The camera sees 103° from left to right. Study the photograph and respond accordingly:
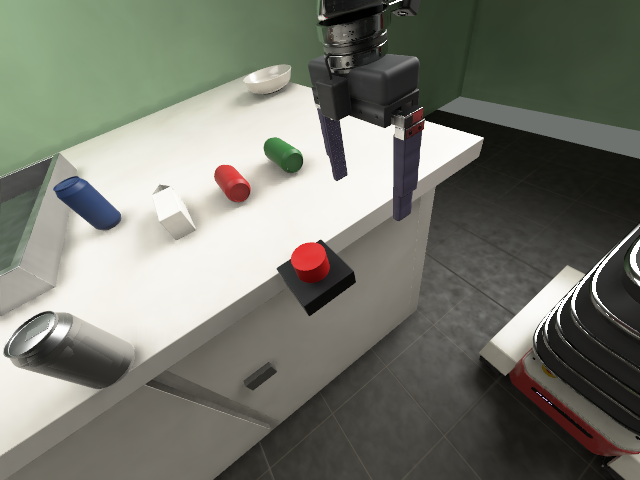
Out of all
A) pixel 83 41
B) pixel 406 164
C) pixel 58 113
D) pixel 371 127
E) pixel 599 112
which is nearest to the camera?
pixel 406 164

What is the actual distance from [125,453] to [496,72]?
3.32m

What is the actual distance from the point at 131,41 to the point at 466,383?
2.10 metres

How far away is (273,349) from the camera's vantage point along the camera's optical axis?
675 millimetres

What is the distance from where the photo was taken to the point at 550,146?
1.87m

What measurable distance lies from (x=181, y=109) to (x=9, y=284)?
105.8cm

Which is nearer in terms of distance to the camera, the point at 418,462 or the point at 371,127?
the point at 371,127

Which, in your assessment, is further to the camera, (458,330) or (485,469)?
(458,330)

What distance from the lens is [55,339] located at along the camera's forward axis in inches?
11.47

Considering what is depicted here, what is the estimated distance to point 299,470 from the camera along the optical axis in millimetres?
953

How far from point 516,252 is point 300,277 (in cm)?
146.4

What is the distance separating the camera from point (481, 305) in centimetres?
121.6

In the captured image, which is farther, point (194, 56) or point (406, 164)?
point (194, 56)

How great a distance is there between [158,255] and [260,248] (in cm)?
23.5

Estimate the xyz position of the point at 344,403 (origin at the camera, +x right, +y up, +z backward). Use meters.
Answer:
(0.103, -0.685, -1.066)

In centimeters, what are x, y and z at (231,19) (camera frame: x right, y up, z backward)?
(-46.2, 115.2, -132.8)

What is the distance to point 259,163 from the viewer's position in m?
0.72

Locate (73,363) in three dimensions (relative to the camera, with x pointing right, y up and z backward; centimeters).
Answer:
(-29.9, -15.0, -30.9)

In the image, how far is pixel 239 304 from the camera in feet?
1.42

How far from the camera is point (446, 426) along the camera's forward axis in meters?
0.95

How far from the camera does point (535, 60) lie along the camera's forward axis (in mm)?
2033

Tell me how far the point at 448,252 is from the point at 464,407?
2.499ft

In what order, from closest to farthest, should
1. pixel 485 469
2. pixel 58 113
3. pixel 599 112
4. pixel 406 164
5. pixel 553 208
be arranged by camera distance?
pixel 406 164, pixel 485 469, pixel 58 113, pixel 553 208, pixel 599 112
